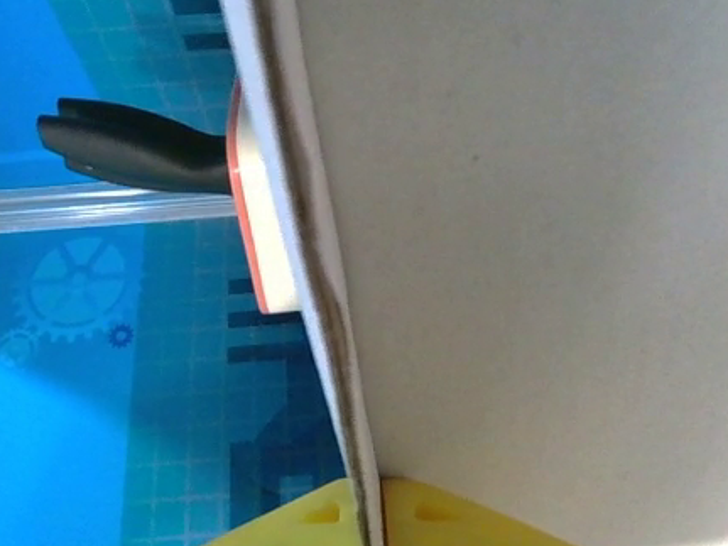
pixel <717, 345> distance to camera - 9.1 cm
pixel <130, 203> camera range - 82.0 cm
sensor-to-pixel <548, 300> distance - 8.2 cm
